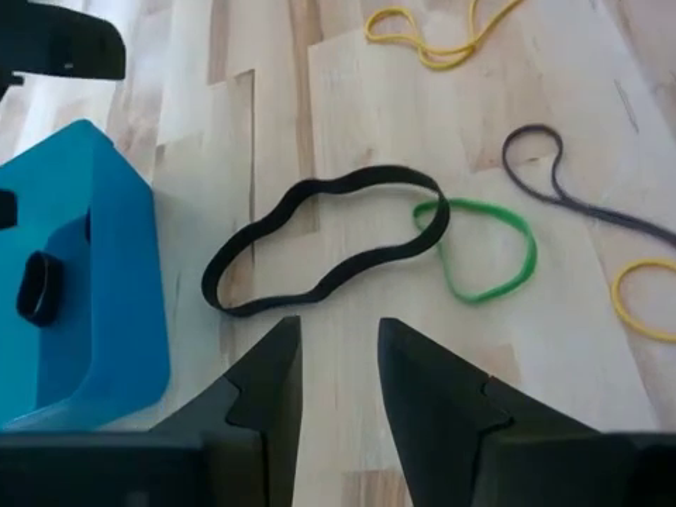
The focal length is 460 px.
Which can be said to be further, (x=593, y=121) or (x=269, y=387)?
(x=593, y=121)

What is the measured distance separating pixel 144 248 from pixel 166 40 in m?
0.229

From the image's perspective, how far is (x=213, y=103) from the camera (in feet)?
1.144

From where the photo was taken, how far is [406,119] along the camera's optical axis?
0.282 m

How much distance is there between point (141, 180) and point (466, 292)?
0.770 feet

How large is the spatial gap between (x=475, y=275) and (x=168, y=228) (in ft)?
0.674

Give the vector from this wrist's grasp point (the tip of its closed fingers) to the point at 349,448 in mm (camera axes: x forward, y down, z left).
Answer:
(106, 72, -5)

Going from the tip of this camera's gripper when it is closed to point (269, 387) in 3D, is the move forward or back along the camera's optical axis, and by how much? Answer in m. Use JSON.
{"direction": "back", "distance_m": 0.040}

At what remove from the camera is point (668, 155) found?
8.80 inches

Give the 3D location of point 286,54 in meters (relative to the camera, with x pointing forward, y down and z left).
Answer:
(0.343, -0.150, 0.039)

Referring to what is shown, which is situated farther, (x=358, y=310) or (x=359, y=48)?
(x=359, y=48)

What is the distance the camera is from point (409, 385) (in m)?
0.085

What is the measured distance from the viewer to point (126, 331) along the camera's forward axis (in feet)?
0.781

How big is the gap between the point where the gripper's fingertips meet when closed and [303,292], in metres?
0.149

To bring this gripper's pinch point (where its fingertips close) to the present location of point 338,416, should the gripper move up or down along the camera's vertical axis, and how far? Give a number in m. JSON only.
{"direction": "down", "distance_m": 0.060}

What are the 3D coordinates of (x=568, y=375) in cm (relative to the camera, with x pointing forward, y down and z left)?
(20.0, 5.2, -9.7)

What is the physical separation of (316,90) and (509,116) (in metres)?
0.129

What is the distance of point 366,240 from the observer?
0.258m

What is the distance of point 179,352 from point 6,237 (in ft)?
0.576

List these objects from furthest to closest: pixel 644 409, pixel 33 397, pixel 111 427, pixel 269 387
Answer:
pixel 33 397
pixel 111 427
pixel 644 409
pixel 269 387

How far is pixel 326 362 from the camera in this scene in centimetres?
23.6

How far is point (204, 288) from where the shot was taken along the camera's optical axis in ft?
0.872

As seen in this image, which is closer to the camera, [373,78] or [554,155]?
[554,155]

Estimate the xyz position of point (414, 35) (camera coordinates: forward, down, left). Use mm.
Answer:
(306, -143, -50)

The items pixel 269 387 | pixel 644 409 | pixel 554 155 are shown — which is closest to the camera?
pixel 269 387

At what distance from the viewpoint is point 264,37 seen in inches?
14.17

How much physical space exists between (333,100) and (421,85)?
5.9 centimetres
